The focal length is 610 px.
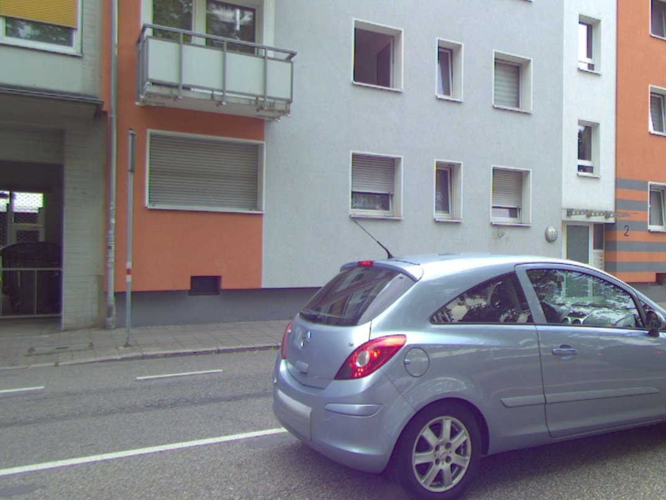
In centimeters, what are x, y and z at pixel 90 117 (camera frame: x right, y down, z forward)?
(-417, -222, 1127)

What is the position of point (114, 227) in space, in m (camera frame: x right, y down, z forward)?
(-3.76, -0.39, 11.28)

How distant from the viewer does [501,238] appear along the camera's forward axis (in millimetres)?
14715

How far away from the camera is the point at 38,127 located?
1151cm

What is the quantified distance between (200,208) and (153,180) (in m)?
0.98

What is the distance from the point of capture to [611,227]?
16.3m

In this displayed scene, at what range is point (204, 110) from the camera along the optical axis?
1185 cm

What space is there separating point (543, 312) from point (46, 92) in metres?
8.56

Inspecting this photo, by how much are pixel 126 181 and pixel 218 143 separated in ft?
6.32

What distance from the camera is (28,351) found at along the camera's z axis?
9315 millimetres

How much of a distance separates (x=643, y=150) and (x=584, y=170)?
2.20 metres

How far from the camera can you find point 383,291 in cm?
355

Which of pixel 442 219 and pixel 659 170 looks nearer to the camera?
pixel 442 219

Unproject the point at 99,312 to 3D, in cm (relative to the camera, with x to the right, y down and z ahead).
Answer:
(-404, 105, 1136)

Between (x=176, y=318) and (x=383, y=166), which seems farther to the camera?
(x=383, y=166)

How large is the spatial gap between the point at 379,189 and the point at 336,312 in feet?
35.1

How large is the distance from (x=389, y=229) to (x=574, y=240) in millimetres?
6141

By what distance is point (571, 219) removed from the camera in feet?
53.4

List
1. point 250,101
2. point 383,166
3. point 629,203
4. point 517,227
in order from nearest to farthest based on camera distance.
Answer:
point 250,101 < point 383,166 < point 517,227 < point 629,203

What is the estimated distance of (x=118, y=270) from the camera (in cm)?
1134

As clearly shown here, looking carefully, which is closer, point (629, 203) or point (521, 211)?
point (521, 211)

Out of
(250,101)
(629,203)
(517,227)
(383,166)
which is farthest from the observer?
(629,203)

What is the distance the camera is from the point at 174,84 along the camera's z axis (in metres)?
10.6
